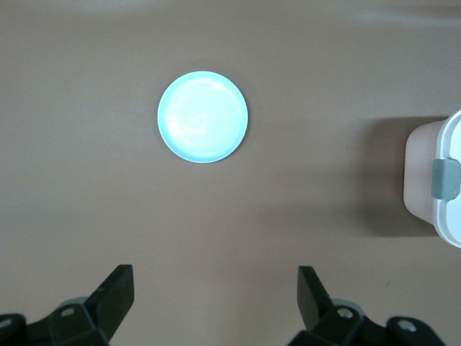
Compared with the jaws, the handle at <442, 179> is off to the right.
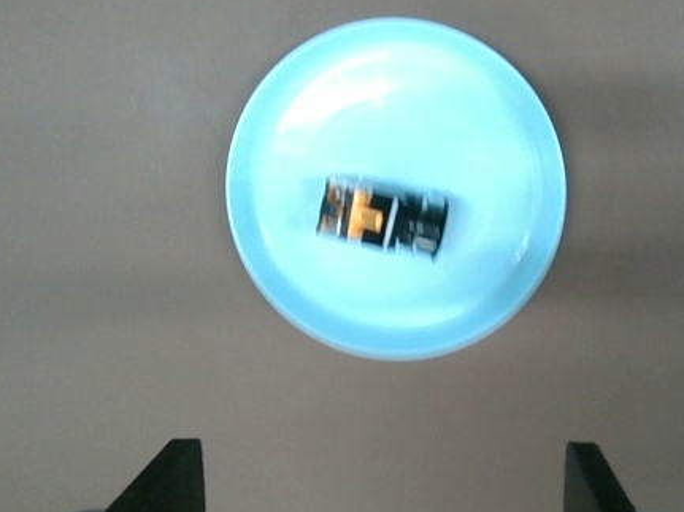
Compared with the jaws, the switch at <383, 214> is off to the left.
